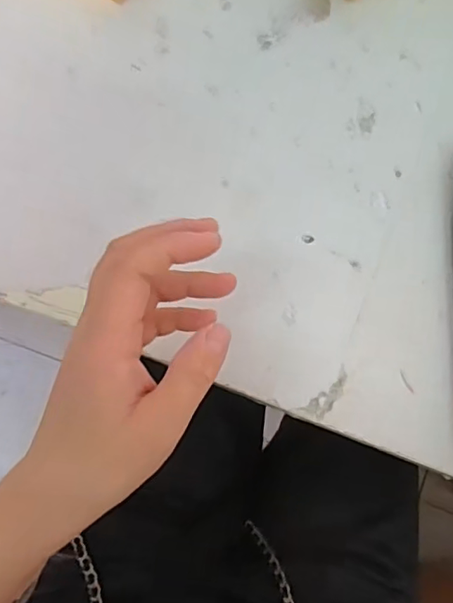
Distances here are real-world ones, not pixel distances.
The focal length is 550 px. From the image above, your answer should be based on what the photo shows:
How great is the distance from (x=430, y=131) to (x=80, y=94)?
0.782 feet

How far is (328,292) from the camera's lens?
35.9 centimetres

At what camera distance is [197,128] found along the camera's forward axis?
1.246ft

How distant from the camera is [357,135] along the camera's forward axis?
0.384 m

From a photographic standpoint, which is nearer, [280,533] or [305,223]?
[305,223]

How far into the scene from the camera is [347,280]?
1.186 ft

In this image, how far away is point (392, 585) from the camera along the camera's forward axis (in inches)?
19.16

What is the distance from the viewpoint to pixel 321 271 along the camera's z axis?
362 millimetres

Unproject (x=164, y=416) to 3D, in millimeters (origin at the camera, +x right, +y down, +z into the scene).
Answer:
(-26, 49, 234)

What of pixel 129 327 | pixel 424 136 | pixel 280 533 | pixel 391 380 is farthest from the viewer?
pixel 280 533

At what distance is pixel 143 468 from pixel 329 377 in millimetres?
151

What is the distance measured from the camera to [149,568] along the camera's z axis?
1.466ft

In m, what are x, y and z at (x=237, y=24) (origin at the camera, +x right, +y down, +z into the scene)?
(0.009, -0.191, 0.396)

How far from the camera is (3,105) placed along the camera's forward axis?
0.378 meters

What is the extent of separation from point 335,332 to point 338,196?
94mm

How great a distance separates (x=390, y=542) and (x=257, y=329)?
0.282 metres

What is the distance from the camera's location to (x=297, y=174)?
1.236ft

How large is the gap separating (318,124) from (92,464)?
0.272 metres

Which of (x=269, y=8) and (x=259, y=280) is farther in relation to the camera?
(x=269, y=8)

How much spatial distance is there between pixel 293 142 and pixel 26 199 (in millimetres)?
178

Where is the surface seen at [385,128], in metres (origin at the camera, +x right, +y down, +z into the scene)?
(0.112, -0.120, 0.385)

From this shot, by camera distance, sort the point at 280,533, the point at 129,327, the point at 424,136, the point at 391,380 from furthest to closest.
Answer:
the point at 280,533, the point at 424,136, the point at 391,380, the point at 129,327

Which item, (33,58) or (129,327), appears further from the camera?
(33,58)
